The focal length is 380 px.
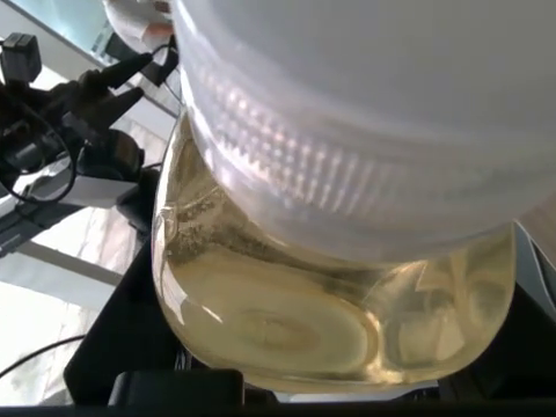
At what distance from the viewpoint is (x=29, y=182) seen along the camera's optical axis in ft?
1.715

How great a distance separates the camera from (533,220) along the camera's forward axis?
14.76 inches

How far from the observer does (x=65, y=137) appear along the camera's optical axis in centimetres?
47.8

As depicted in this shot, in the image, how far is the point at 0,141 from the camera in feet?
1.522

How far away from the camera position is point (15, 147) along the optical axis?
471 mm

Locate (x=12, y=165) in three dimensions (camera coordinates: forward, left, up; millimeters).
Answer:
(481, 347, 57)

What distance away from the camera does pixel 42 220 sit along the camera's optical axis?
54.9 cm

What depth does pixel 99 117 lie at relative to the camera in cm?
46.4

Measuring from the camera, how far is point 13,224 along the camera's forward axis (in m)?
0.549

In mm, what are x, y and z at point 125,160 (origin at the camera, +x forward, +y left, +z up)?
(545, 221, 70)

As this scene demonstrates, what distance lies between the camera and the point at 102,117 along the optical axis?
466 millimetres

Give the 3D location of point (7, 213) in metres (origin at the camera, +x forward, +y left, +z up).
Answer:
(0.542, 0.397, -0.008)
